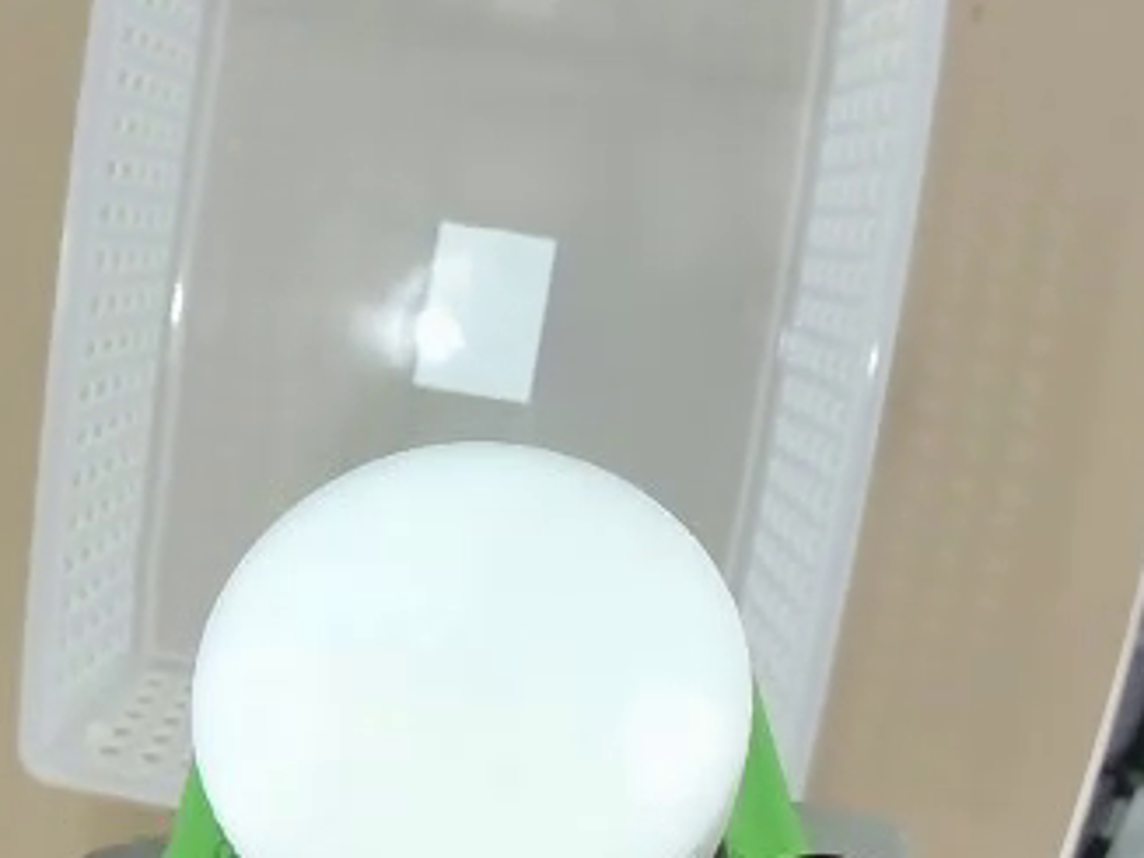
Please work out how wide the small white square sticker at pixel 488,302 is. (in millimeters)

38 mm

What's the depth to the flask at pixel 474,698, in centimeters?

11.1 cm

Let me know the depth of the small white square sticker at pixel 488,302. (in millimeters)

382 mm

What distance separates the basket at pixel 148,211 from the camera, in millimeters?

351 mm

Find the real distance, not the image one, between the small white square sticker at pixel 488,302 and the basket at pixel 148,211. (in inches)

4.1 in

